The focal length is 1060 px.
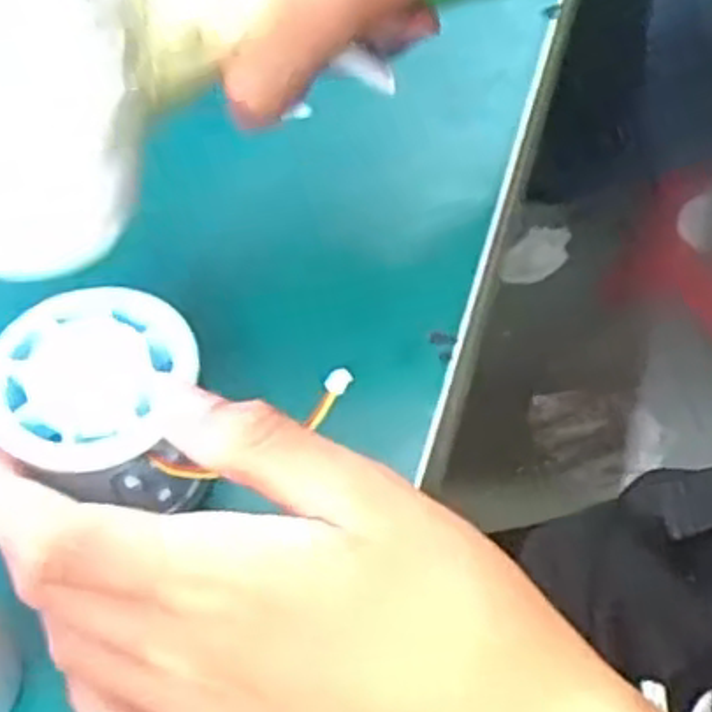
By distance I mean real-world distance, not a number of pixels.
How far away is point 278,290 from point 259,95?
10.5 centimetres

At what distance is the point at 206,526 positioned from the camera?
0.249 metres

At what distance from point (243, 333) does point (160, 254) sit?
0.043 meters

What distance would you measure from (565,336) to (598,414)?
106mm

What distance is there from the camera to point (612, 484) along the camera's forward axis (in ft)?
3.680

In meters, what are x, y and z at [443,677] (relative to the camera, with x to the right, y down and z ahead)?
(0.019, 0.071, 0.232)

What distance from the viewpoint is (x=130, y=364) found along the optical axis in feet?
0.951

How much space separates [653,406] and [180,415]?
37.75 inches

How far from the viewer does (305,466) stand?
0.849 feet

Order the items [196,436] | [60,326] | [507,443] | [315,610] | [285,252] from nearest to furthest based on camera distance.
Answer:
[315,610] → [196,436] → [60,326] → [285,252] → [507,443]

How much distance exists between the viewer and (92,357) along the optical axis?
292 millimetres

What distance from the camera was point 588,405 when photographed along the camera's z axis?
117.4 centimetres

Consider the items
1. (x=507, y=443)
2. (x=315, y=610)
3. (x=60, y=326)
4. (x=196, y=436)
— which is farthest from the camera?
(x=507, y=443)

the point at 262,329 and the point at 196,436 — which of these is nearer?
the point at 196,436

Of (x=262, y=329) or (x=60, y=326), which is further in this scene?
(x=262, y=329)

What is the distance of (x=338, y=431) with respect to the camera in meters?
0.412

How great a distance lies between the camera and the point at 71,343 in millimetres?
295

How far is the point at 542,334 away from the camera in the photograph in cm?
123.0

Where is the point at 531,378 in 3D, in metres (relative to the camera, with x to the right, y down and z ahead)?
(0.199, 0.026, 1.202)

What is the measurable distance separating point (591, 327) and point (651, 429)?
0.145m

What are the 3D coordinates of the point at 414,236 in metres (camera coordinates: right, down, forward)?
(0.021, -0.044, 0.392)

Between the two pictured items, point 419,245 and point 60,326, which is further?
point 419,245

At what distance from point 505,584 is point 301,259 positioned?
0.167 metres
